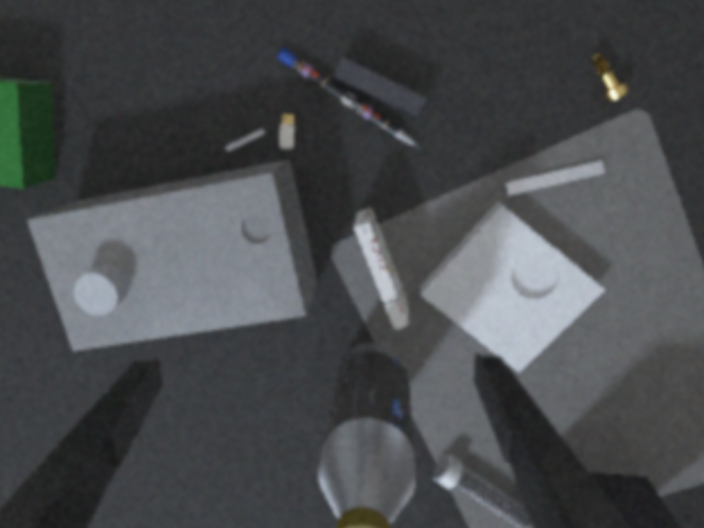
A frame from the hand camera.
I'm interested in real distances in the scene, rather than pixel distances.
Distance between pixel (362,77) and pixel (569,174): 16 centimeters
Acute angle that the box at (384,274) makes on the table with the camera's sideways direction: 69 deg
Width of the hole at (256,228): 2 centimeters
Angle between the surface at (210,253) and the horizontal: 0 deg
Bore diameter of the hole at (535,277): 3 centimeters
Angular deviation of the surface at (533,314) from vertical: 90 deg
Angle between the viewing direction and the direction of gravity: 19 deg
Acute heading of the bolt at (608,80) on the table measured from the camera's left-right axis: 56 deg
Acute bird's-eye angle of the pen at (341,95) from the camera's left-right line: 34 deg
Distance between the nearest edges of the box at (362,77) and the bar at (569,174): 8 centimeters
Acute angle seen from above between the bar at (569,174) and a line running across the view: 14 deg
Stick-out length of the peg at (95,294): 2 centimeters
